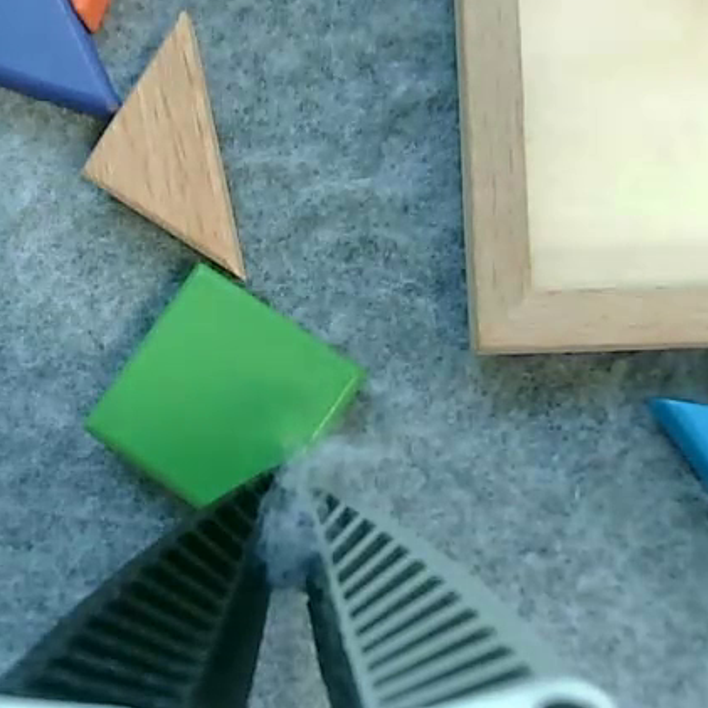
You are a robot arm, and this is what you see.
Tell me the distance from the viewpoint to the square wooden tray. No need to be exact. Answer: about 13 centimetres
For a 2 centimetres opening, is the green square wooden block narrow enough? (Y/N) Answer: N
Determine the distance from the square wooden tray at pixel (496,175) to the green square wooden block at pixel (222,382). No need to be exact. Answer: about 6 centimetres
